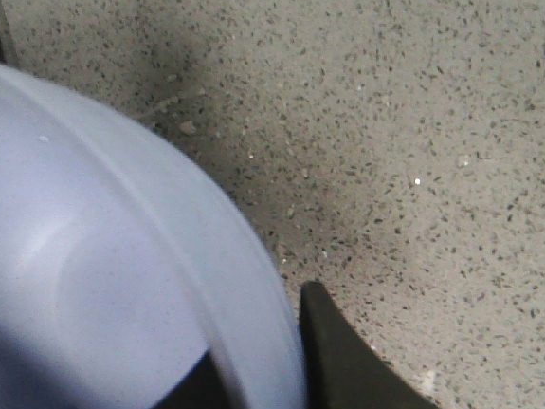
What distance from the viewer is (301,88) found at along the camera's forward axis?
21.2cm

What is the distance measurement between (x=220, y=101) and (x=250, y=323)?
0.156m

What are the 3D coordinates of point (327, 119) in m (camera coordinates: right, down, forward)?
(0.025, -0.038, 0.208)

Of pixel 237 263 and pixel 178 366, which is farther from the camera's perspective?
pixel 178 366

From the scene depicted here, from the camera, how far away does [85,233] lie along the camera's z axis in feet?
0.526

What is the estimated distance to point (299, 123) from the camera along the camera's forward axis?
8.28 inches

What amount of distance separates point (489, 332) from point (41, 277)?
0.168 metres

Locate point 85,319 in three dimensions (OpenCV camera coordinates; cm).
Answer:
(-6.1, 3.8, 15.7)

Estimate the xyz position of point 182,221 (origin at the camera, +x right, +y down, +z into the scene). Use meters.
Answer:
(-0.016, 0.003, 0.081)

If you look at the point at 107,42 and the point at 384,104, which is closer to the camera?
the point at 384,104

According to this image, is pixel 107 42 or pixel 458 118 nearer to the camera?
pixel 458 118

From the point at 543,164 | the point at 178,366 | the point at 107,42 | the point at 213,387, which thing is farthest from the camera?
the point at 107,42

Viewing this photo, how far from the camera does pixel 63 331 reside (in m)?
0.158

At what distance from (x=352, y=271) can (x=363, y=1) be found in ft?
0.401

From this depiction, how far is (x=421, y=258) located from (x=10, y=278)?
0.506 feet

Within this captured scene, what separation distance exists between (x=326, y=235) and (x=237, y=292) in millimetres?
123

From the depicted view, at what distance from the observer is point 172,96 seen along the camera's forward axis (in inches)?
8.93

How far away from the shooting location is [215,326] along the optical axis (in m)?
0.077

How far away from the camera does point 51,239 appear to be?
0.165 meters

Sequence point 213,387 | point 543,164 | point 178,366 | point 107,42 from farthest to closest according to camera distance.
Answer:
1. point 107,42
2. point 543,164
3. point 178,366
4. point 213,387

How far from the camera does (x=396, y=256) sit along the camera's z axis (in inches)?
7.63

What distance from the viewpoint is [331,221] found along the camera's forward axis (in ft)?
0.662

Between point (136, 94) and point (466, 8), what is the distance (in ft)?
0.518
